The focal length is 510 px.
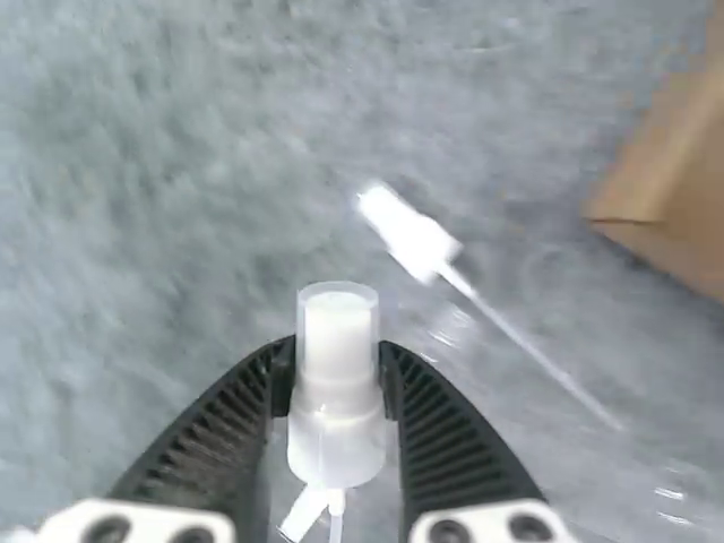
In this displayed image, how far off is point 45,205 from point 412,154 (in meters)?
0.175

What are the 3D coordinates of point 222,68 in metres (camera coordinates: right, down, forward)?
(-0.068, -0.093, 0.232)

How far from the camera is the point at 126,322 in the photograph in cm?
24.1

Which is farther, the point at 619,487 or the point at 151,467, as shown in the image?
the point at 619,487

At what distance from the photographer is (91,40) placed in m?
0.237

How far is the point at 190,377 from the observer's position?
0.791ft

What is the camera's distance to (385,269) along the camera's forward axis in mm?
231

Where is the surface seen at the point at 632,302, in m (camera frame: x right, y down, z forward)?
(0.114, 0.013, 0.223)

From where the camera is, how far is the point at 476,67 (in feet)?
0.727

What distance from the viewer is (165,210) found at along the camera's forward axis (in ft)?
0.789

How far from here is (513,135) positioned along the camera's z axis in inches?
8.77

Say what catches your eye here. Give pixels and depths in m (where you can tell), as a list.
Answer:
- cardboard box (666, 215)
- grey carpet (135, 169): 0.240 m

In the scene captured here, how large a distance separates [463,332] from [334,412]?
0.117 meters

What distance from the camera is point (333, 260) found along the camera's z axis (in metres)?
0.233

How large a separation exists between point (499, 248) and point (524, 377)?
0.193 ft

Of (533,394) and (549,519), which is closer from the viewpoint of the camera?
(549,519)

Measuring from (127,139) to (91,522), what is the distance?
0.678ft
